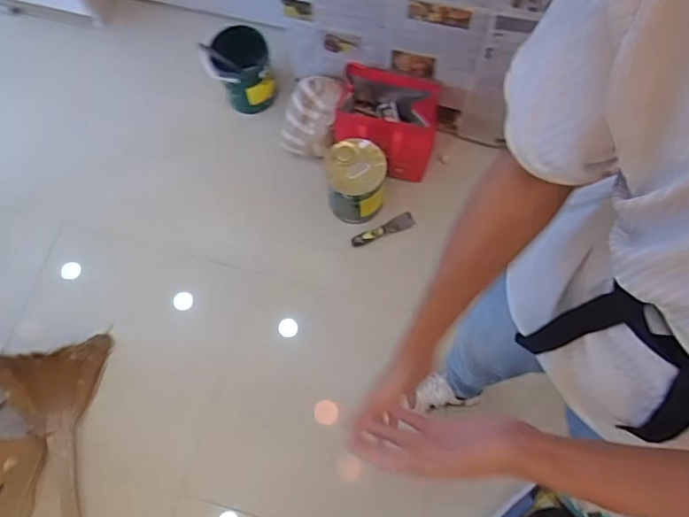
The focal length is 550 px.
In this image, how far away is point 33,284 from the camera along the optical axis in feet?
5.195

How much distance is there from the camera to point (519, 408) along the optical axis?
1285 millimetres

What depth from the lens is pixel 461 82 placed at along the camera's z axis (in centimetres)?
134.8

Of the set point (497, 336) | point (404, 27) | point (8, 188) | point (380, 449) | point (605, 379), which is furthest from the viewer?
point (8, 188)

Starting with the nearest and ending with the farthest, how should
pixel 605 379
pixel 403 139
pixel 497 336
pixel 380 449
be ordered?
pixel 380 449 → pixel 605 379 → pixel 497 336 → pixel 403 139

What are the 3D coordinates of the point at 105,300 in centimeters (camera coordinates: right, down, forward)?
(-71.5, 12.6, 164.4)

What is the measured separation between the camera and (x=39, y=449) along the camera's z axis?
1.292 metres

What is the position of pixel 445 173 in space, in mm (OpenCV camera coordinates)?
(279, -235, 1522)

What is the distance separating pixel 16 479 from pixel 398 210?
1.122 metres

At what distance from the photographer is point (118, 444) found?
1386mm

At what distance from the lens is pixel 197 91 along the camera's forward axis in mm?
1651

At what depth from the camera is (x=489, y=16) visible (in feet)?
3.726

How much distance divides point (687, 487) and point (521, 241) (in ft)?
0.772

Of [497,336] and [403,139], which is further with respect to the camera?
[403,139]

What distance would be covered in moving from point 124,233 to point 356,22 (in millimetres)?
932

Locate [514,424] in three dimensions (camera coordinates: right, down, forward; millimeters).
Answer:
(147, 143, 474)

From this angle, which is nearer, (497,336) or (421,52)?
(497,336)

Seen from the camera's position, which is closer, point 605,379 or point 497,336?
point 605,379

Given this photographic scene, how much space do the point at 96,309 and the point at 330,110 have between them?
905 millimetres

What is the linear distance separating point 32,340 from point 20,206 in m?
0.387

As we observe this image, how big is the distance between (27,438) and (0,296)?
1.520ft

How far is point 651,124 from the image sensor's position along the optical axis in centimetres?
30.6

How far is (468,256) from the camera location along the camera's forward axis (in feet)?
1.781
